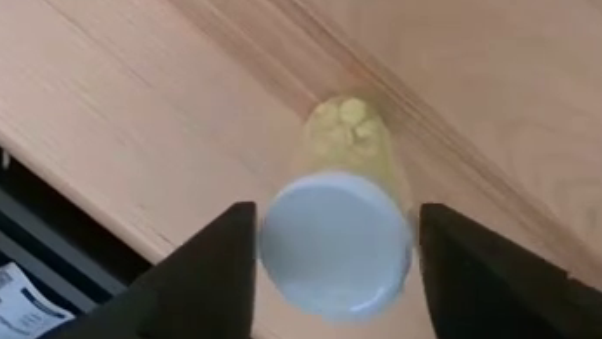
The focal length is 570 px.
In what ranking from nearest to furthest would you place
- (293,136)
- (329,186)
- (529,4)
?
1. (329,186)
2. (529,4)
3. (293,136)

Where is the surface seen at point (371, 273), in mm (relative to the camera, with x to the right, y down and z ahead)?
(12, 17, 97)

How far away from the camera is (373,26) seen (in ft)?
0.48

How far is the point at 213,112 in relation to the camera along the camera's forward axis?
6.32 inches

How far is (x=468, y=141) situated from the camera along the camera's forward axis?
0.515ft

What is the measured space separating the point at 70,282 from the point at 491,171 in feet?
0.45

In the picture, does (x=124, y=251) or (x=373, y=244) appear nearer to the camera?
(x=373, y=244)

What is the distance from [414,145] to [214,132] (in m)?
0.06

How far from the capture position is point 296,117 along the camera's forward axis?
15.9cm

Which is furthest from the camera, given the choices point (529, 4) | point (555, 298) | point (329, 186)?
point (529, 4)

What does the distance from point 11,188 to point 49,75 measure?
1.66 inches

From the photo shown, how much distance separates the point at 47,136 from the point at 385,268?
12.0 centimetres

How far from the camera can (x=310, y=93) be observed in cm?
15.6

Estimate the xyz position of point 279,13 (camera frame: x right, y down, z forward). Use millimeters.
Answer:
(-6, -42, 148)

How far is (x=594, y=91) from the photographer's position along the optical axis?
0.485ft

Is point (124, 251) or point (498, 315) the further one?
point (124, 251)

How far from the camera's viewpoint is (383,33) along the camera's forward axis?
147 mm

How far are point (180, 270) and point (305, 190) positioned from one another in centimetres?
2.8

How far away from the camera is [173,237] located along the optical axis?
0.588ft

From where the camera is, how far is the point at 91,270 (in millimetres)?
184

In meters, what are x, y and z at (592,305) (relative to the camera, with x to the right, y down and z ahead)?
(0.034, 0.016, 0.068)

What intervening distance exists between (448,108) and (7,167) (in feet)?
0.45

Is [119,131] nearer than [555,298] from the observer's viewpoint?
No
